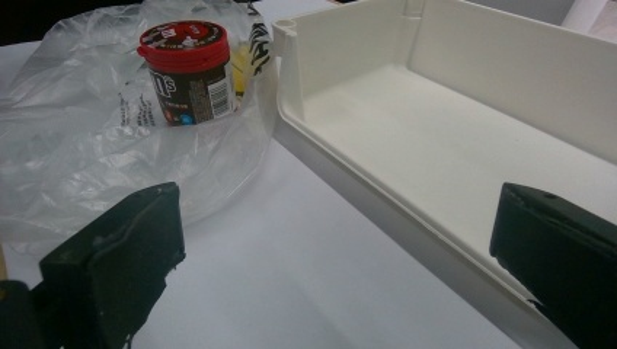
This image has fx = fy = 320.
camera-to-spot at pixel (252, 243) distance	196 millimeters.
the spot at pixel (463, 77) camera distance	329 millimeters.
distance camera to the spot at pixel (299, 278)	182 millimeters.
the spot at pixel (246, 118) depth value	204 millimeters.
